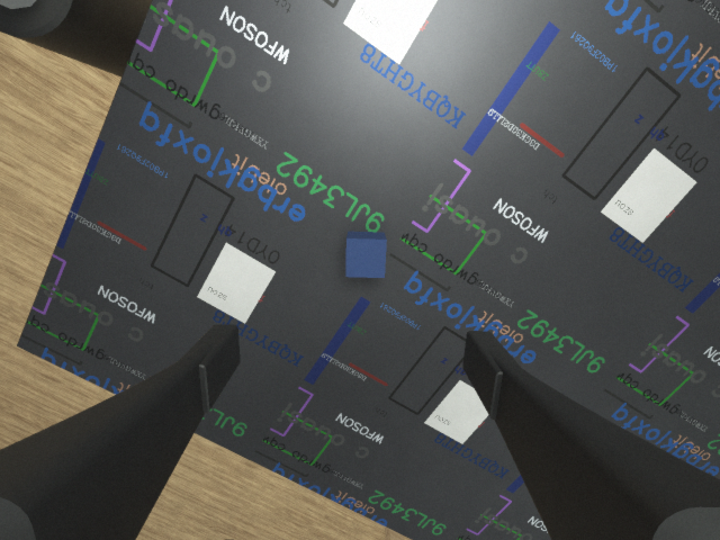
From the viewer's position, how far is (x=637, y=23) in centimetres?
26.1

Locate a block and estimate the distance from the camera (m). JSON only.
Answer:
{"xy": [366, 254], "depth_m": 0.281}

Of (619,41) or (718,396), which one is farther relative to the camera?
(718,396)

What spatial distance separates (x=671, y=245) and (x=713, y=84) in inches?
5.13

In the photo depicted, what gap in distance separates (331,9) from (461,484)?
18.84 inches

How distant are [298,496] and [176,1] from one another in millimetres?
1600

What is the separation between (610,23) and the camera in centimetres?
26.1

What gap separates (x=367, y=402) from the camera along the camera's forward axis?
1.180ft

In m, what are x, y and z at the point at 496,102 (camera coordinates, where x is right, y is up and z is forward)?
(0.110, 0.135, 0.278)

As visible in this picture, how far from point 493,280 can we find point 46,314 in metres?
0.43

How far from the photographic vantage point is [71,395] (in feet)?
4.15

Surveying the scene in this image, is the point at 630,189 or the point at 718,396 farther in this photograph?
the point at 718,396

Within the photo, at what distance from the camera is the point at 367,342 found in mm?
340

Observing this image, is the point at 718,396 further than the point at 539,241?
Yes

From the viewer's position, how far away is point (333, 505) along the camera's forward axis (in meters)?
1.41

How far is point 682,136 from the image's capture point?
0.28m

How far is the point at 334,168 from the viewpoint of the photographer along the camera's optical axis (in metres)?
0.29

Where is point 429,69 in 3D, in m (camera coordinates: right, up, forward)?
(0.054, 0.158, 0.271)
